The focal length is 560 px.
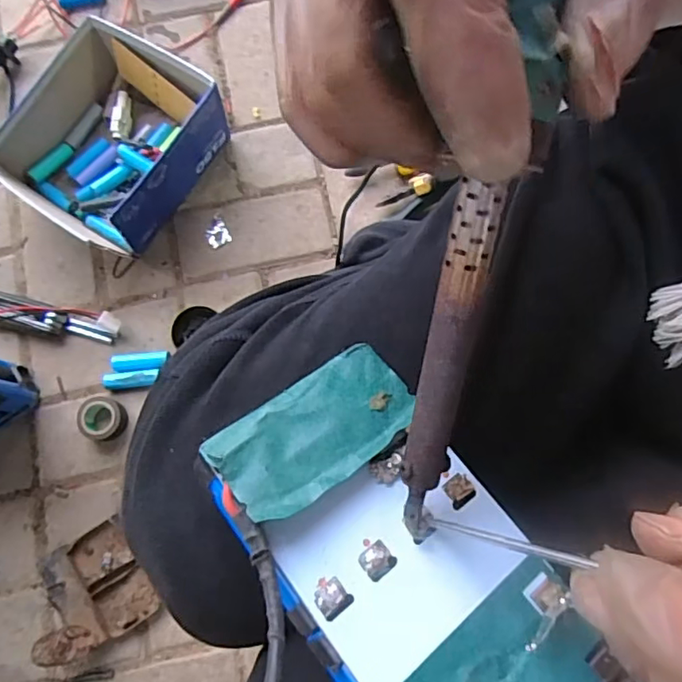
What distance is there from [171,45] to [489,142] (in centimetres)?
77.9

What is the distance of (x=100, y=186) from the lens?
0.671 meters

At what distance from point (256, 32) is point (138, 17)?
169 millimetres

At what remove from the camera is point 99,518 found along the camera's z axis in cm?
62.0

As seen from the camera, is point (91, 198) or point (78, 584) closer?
point (78, 584)

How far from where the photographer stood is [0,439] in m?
0.640

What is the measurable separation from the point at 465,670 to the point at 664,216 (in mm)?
245

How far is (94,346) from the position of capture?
0.666 metres

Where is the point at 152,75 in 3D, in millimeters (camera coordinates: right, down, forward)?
(-228, -320, 668)

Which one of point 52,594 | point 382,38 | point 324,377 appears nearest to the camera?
point 382,38

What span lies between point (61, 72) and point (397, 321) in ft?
2.041

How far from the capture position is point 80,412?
62.3cm

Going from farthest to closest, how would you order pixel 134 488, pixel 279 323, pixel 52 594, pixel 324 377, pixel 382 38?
pixel 52 594
pixel 279 323
pixel 134 488
pixel 324 377
pixel 382 38

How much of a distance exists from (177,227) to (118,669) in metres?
0.508

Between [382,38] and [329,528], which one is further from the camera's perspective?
[329,528]

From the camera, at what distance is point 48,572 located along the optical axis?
1.918ft

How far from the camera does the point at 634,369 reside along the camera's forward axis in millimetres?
265

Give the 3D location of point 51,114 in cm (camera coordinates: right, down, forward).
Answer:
(-35.6, -27.7, 67.5)

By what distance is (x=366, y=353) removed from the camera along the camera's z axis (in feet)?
0.674

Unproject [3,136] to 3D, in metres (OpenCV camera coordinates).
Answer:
(-0.387, -0.234, 0.629)

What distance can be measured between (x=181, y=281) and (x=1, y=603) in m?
0.410

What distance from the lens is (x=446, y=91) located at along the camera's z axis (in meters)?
0.116

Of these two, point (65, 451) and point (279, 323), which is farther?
point (65, 451)
